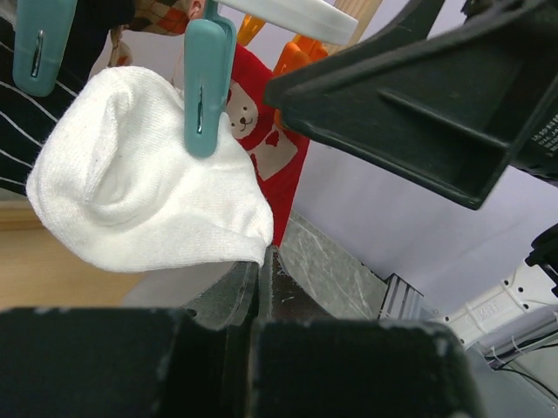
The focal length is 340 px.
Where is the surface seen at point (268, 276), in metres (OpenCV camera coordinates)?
(-0.003, 0.020, 0.105)

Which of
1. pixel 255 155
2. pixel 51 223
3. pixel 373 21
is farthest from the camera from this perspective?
pixel 373 21

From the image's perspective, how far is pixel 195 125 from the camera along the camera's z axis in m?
0.137

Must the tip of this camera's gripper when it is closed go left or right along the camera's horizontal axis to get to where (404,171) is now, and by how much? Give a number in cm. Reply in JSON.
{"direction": "right", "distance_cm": 5.4}

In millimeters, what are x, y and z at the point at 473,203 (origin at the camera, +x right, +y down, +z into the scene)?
(72, -3, 125)

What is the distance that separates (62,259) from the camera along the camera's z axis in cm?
50.7

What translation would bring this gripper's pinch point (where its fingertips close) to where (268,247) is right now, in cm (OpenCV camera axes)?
(0.2, -0.3, -1.1)

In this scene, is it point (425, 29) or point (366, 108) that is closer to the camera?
point (366, 108)

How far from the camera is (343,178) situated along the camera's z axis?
830 mm

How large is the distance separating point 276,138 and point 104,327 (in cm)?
23.0

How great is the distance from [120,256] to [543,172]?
0.689ft

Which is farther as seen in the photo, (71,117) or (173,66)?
(173,66)

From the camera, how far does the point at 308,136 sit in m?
0.126

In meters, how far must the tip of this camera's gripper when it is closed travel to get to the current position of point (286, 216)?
0.157

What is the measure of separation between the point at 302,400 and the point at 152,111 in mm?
127

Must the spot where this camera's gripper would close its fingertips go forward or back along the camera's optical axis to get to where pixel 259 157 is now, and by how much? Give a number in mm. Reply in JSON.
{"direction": "forward", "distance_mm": 108}

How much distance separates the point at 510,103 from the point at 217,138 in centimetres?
11.3

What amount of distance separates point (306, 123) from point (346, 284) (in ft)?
2.276

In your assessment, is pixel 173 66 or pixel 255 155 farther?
pixel 173 66

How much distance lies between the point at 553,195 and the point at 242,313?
2.570ft

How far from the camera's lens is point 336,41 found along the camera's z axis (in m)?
0.196

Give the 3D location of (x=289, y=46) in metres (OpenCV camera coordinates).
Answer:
(0.009, -0.121, 0.250)

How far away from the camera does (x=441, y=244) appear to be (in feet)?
2.582

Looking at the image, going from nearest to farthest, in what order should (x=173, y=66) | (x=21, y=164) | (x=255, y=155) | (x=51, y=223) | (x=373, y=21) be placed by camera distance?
(x=51, y=223), (x=21, y=164), (x=255, y=155), (x=373, y=21), (x=173, y=66)

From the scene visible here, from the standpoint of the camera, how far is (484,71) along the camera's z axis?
0.121 m

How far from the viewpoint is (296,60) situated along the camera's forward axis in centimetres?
23.7

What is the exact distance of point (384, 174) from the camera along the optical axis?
77.9 centimetres
